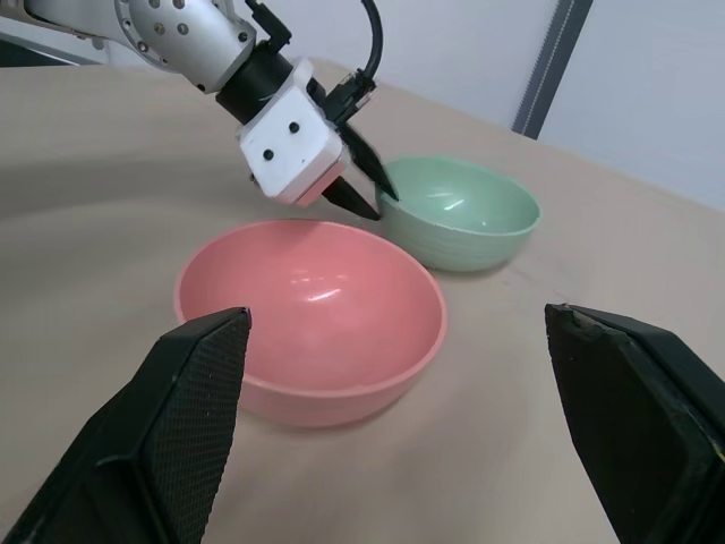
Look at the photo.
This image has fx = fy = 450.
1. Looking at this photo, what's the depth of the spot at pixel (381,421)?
Depth: 0.222 m.
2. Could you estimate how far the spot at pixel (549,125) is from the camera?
The spot at pixel (549,125) sits about 0.878 m away.
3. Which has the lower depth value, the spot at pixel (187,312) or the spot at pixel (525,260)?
The spot at pixel (187,312) is nearer the lens.
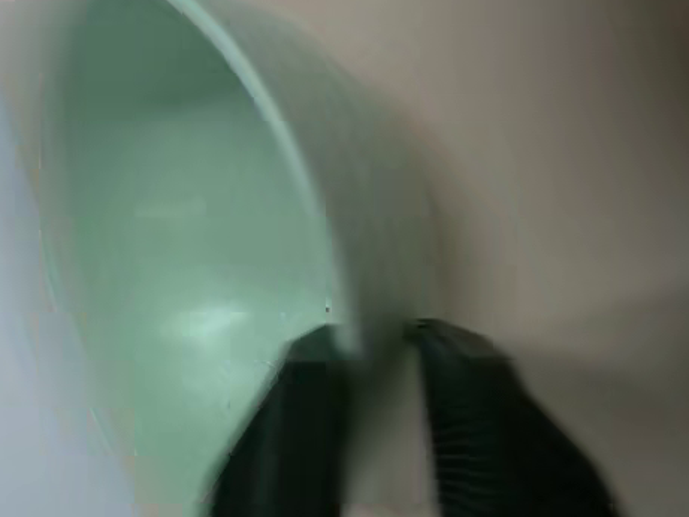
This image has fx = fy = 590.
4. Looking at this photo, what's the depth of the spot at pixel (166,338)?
Depth: 0.183 m.
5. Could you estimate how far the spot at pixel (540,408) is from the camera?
The spot at pixel (540,408) sits about 0.076 m away.
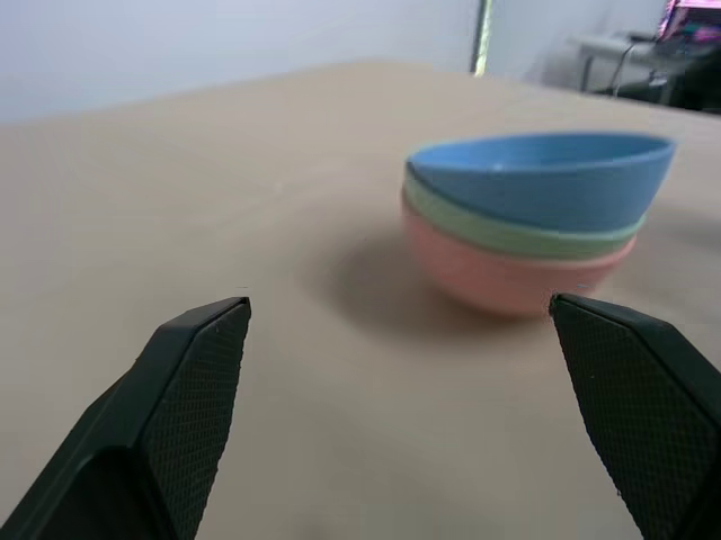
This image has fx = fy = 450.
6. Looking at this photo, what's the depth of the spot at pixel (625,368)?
Depth: 0.075 m.
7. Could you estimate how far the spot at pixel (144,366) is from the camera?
The spot at pixel (144,366) sits about 0.067 m away.
